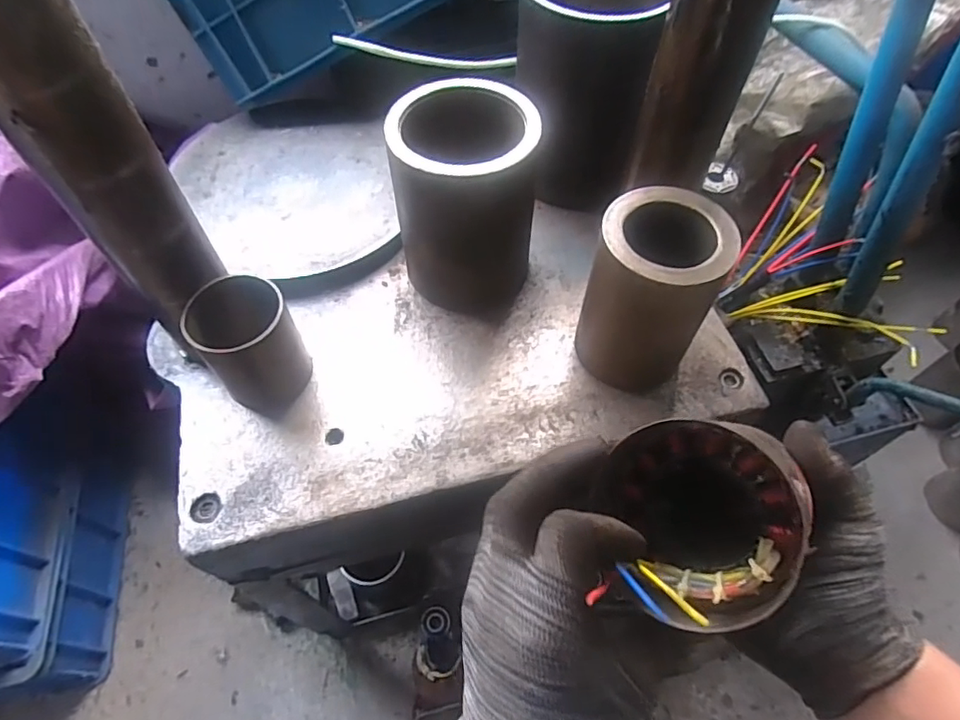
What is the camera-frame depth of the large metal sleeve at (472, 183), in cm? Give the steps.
Edges: (468, 77), (446, 310)
True size parallel to the image plane ≈ 19.1 cm
Size in the image = √((468 − 446)² + (310 − 77)²) = 234 px
Focal length ≈ 550 px
Depth = focal length × true size ÷ size in the image = 550 × 19.1 ÷ 234 = 44.9 cm
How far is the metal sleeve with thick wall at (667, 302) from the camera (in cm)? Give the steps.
Edges: (681, 188), (634, 392)
True size parallel to the image plane ≈ 15.8 cm
Size in the image = √((681 − 634)² + (392 − 188)²) = 209 px
Depth = focal length × true size ÷ size in the image = 550 × 15.8 ÷ 209 = 41.6 cm
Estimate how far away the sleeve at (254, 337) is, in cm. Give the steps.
Edges: (204, 285), (298, 398)
True size parallel to the image plane ≈ 11.2 cm
Size in the image = √((298 − 204)² + (398 − 285)²) = 147 px
Depth = focal length × true size ÷ size in the image = 550 × 11.2 ÷ 147 = 41.9 cm
